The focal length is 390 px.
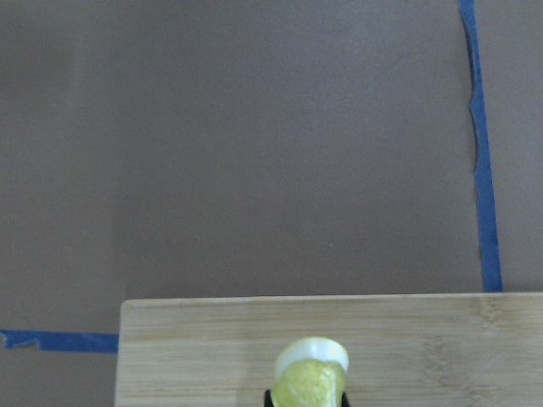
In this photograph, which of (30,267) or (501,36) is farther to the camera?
(501,36)

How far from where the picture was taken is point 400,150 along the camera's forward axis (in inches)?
9.17

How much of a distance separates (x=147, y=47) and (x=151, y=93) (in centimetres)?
3.3

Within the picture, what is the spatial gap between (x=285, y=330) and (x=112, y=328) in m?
0.097

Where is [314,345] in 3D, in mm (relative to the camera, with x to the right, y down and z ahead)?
(16, 54, 148)

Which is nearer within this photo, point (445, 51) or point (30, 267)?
point (30, 267)

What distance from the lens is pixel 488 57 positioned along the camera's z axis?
0.245 m

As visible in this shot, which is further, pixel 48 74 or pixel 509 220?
pixel 48 74

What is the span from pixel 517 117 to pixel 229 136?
6.84 inches

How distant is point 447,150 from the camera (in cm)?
23.2

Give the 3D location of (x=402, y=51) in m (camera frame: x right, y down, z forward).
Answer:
(0.082, -0.096, 0.248)

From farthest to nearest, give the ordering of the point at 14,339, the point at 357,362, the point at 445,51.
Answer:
1. the point at 445,51
2. the point at 14,339
3. the point at 357,362

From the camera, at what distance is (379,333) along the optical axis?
0.191m

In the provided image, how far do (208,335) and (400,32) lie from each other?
0.216 meters

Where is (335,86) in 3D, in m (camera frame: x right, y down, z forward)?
(0.039, -0.073, 0.245)

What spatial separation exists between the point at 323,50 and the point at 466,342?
18.6 centimetres

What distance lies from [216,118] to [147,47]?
0.070 meters

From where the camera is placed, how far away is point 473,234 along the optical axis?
21.9cm

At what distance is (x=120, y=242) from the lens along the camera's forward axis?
0.745 ft

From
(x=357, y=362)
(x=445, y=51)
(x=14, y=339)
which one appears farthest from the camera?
(x=445, y=51)

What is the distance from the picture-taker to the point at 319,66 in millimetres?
248

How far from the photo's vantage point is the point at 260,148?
237 millimetres

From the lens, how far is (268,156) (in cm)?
23.6
